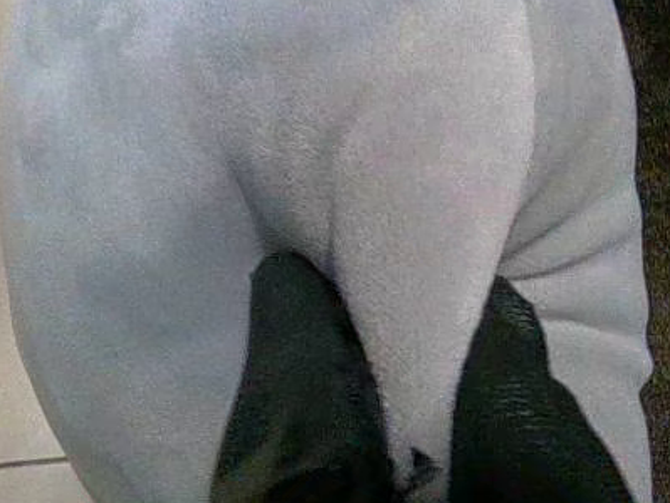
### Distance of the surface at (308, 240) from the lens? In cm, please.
8.1

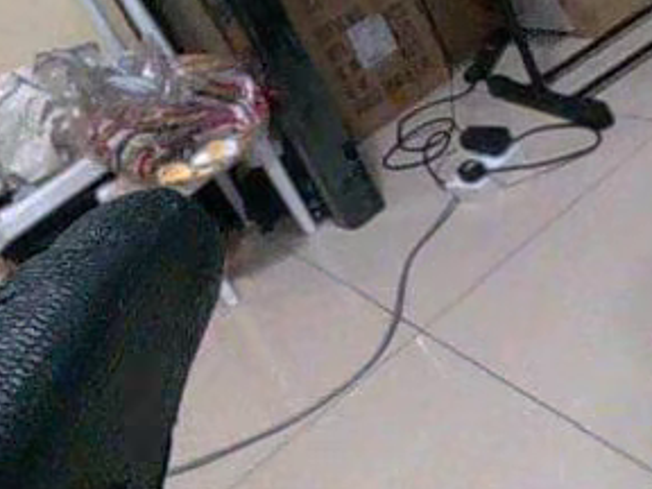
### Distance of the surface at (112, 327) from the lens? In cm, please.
7.5

